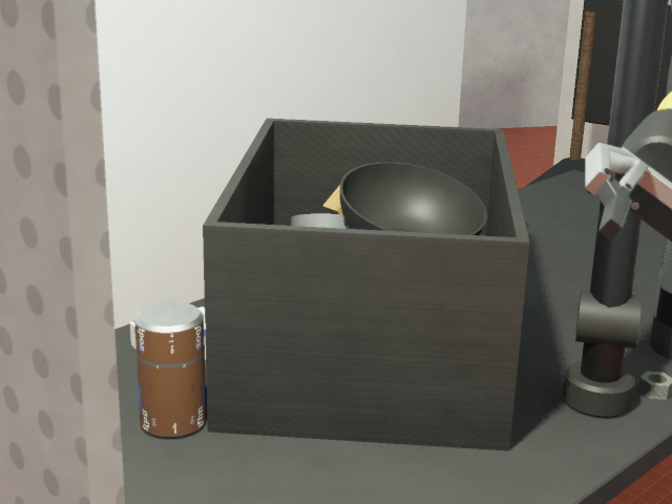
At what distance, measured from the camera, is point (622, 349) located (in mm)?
1091

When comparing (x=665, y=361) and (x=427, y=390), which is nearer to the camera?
(x=427, y=390)

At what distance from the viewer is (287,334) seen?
1.012m

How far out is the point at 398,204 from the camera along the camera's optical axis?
126.6cm

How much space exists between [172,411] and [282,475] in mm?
128

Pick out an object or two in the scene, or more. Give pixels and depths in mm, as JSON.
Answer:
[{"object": "nut", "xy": [656, 385], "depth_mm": 1134}, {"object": "can", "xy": [170, 369], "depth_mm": 1015}, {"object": "bowl", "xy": [408, 201], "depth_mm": 1268}]

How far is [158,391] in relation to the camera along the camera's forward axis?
1024 mm

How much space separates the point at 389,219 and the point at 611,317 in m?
0.306

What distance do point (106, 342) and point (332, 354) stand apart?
1.712ft

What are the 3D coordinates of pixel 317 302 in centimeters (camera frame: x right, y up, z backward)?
(-1.7, -4.8, -99.7)

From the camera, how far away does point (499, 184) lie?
3.940 feet

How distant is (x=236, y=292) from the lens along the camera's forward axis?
1.000 meters

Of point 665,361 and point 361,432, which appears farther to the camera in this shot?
point 665,361

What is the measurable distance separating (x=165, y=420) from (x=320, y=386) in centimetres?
15.5

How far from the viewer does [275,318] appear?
1.007 m

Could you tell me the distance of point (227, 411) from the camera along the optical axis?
104.8cm

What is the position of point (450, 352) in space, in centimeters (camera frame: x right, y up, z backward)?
(10.9, -9.5, -100.4)

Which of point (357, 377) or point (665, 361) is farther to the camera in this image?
point (665, 361)
